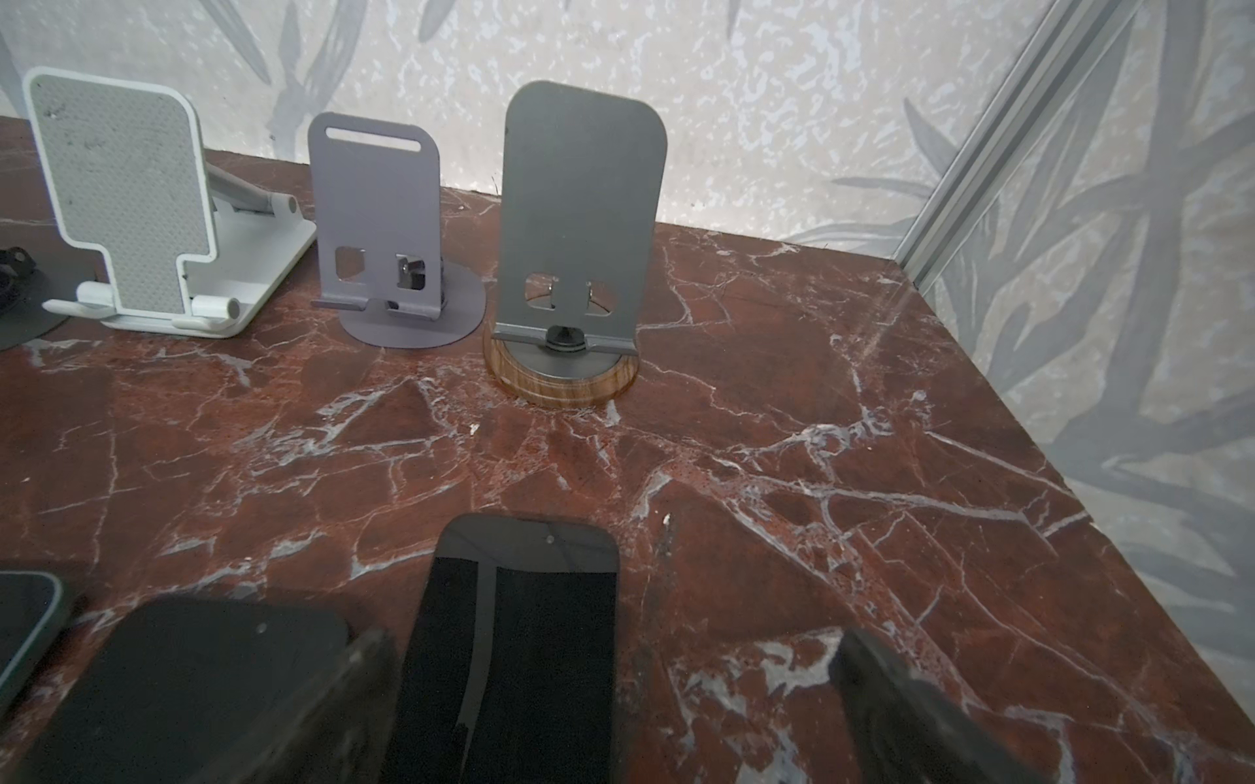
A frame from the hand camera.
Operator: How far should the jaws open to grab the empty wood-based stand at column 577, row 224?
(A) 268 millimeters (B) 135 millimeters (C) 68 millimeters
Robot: (C) 68 millimeters
